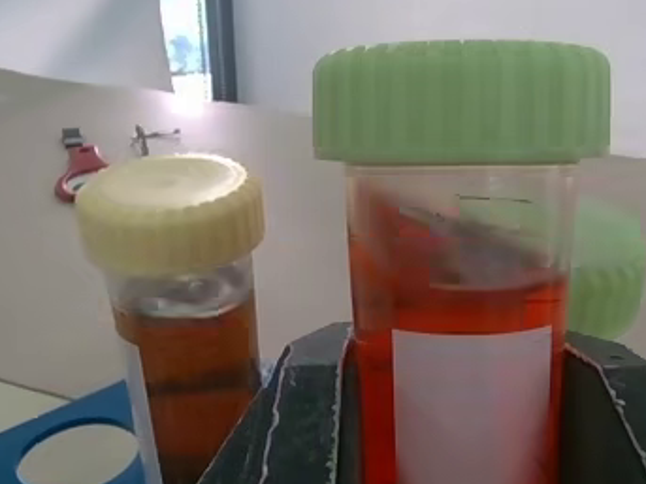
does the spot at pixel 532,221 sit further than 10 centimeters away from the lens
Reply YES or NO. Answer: NO
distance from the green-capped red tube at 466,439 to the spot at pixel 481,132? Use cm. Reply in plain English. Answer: The 3D distance between the green-capped red tube at 466,439 and the spot at pixel 481,132 comes to 3.3 centimeters.
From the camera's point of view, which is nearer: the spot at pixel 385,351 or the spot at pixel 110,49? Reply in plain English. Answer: Comparing the spot at pixel 385,351 and the spot at pixel 110,49, the smaller distance from the camera belongs to the spot at pixel 385,351.
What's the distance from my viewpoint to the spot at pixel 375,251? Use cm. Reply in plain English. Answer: The z-distance from the camera to the spot at pixel 375,251 is 8.0 centimeters.
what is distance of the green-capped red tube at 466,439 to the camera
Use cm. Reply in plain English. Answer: The z-distance from the camera to the green-capped red tube at 466,439 is 7.9 centimeters.
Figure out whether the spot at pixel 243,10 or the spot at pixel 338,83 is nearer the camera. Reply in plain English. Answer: Between the spot at pixel 338,83 and the spot at pixel 243,10, the one that comes first in depth is the spot at pixel 338,83.
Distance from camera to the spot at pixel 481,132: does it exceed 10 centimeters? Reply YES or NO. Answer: NO
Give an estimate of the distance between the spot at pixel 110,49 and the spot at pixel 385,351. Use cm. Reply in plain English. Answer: distance from the spot at pixel 110,49 to the spot at pixel 385,351 is roughly 96.7 centimeters
